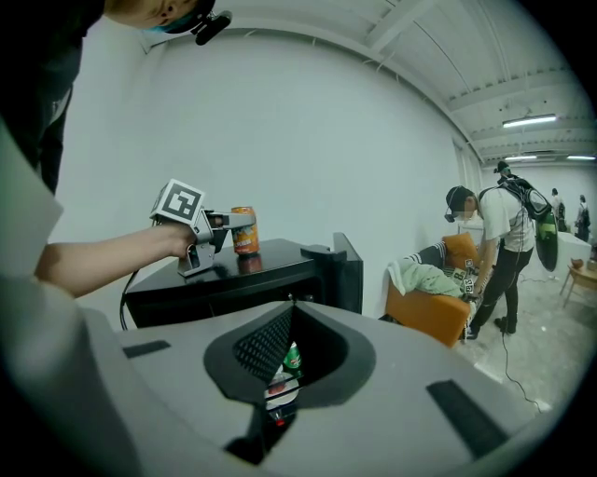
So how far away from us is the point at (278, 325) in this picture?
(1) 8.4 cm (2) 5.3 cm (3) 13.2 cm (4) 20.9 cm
(1)
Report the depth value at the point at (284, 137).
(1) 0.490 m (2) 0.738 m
(2)
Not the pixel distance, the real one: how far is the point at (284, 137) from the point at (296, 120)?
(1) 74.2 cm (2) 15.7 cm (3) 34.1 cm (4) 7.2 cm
(2)
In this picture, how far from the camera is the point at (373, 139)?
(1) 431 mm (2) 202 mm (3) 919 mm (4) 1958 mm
(3)
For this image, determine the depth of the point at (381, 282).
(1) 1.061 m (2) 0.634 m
(1)
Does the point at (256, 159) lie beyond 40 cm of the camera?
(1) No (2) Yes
(2)
